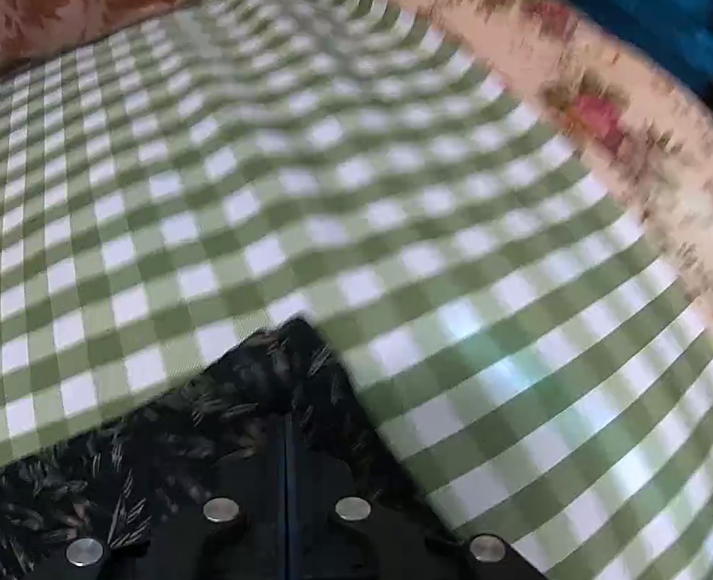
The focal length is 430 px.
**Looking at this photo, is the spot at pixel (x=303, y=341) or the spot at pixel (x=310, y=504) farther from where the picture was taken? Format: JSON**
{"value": "spot at pixel (x=303, y=341)"}

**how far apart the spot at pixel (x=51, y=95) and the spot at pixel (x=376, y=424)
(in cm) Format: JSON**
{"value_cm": 30.6}

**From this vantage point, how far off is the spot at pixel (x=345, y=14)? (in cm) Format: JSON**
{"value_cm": 27.6}

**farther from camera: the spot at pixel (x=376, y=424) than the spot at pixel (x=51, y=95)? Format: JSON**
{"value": false}

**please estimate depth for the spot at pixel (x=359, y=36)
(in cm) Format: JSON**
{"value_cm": 26.0}

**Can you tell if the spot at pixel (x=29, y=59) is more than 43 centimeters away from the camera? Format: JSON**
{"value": false}

